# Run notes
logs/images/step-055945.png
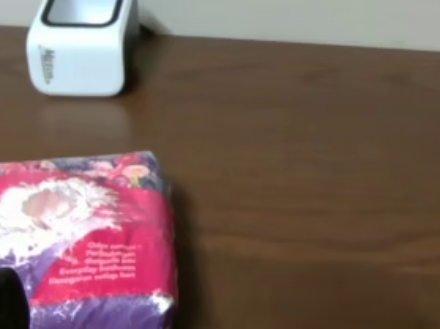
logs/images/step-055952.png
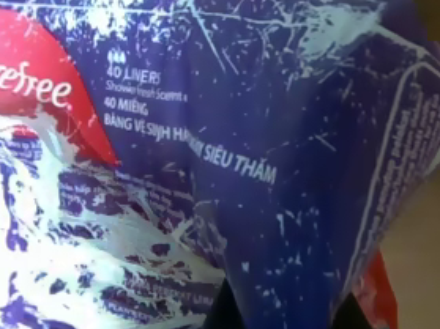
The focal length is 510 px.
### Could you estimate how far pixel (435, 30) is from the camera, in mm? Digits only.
230

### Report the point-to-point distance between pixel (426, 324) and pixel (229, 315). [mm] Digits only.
182

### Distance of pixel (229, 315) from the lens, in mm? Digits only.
74

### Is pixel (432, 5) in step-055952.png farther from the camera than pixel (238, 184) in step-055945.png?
no

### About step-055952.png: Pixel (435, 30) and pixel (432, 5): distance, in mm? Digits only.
13

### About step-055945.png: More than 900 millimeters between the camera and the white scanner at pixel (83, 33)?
no

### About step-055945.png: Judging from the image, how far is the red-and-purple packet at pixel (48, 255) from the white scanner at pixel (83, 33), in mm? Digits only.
273

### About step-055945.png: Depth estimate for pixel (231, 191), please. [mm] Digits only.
379

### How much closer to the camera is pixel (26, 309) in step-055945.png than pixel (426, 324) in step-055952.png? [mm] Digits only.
120

